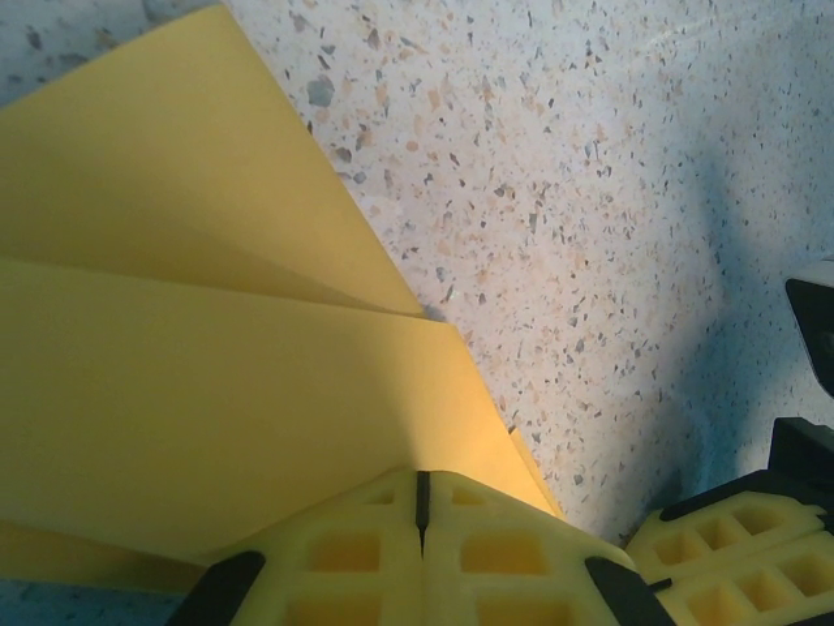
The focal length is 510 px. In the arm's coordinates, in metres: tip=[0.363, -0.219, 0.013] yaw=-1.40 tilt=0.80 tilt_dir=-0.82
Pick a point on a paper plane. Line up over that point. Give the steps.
Paper plane: pixel (196, 378)
Going straight down, the gripper lands at: (423, 498)
Gap right in the picture ≈ -0.039 m
Gap up in the picture ≈ 0.028 m
Picture right, in the arm's axes = (cos(yaw), sin(yaw)) = (cos(-1.40), sin(-1.40)) = (0.170, -0.985)
Picture up, in the arm's axes = (-sin(yaw), cos(yaw)) = (0.985, 0.170)
Move = gap right × picture right + gap up × picture up = -0.039 × (0.170, -0.985) + 0.028 × (0.985, 0.170) = (0.021, 0.043) m
New position = tip + move = (0.363, -0.219) + (0.021, 0.043) = (0.384, -0.176) m
Distance to move = √(0.021² + 0.043²) = 0.048 m
Lined up before moving (within 0.02 m)? 0.048 ≥ 0.02, so no
